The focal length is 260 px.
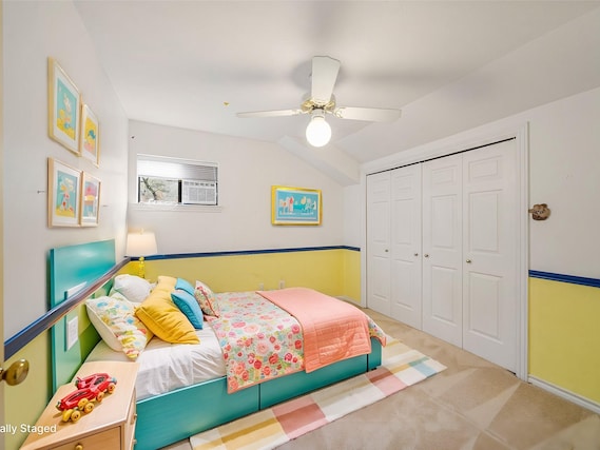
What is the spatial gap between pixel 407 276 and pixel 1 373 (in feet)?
11.4

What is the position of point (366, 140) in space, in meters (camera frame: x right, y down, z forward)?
(0.87, -1.11, 3.38)

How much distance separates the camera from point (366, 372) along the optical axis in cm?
226

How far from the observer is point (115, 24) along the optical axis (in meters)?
1.55

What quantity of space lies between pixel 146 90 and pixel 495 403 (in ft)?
12.6

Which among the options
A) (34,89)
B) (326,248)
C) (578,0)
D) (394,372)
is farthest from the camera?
(326,248)

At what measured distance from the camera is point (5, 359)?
812 mm

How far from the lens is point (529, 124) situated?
2.18m

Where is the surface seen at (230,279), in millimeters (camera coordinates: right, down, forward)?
(-942, 745, 3471)

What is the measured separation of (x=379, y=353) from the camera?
235 cm

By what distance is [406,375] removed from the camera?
7.29 feet

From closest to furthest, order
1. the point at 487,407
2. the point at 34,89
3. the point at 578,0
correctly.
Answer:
the point at 34,89
the point at 578,0
the point at 487,407

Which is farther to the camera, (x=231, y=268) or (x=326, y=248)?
(x=326, y=248)

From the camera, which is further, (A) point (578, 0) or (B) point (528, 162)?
(B) point (528, 162)

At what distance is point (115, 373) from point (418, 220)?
316 cm

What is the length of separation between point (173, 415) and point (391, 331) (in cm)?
247

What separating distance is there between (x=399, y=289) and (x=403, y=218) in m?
0.95

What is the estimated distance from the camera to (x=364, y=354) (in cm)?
220

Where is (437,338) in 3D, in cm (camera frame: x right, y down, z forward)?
(156, 129, 293)

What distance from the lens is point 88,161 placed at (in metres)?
1.61

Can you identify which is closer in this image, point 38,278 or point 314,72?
point 38,278

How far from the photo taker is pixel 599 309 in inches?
71.4

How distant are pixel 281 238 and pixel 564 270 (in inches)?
118
